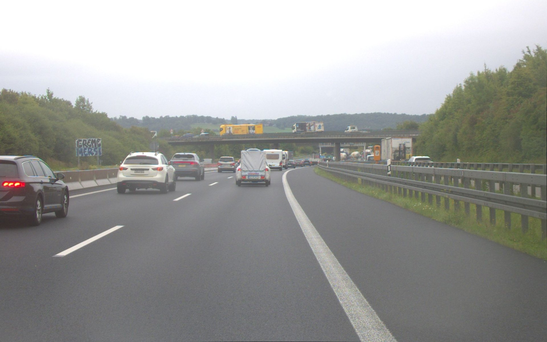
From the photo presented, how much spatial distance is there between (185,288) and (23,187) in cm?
879

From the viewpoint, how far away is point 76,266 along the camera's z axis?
43.4 ft

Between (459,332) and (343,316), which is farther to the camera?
(343,316)

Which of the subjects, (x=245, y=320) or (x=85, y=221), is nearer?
(x=245, y=320)

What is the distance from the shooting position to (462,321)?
29.8 feet

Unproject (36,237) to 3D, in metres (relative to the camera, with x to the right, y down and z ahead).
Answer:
(-4.19, 1.24, 17.43)

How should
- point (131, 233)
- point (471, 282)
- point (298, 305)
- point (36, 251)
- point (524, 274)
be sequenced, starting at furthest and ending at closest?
point (131, 233), point (36, 251), point (524, 274), point (471, 282), point (298, 305)

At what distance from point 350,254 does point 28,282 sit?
5.46 m

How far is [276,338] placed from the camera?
8.14m

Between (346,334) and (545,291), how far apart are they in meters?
3.70

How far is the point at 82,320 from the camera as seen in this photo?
29.5 ft

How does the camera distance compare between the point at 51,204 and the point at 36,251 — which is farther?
the point at 51,204

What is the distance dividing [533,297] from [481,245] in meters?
5.96

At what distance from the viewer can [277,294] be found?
10.6 metres

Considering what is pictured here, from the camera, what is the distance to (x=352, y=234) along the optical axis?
1872cm

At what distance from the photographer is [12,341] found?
802cm

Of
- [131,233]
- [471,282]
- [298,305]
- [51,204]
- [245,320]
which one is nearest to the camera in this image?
[245,320]

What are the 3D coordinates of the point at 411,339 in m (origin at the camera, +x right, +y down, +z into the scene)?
(1.17, 1.42, 8.16)

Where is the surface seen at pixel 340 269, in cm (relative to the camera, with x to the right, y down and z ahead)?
(91, 136, 1307)

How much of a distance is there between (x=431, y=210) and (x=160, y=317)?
1746cm

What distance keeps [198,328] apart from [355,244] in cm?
796

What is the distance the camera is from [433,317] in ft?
30.5

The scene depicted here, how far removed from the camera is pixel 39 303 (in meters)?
10.0
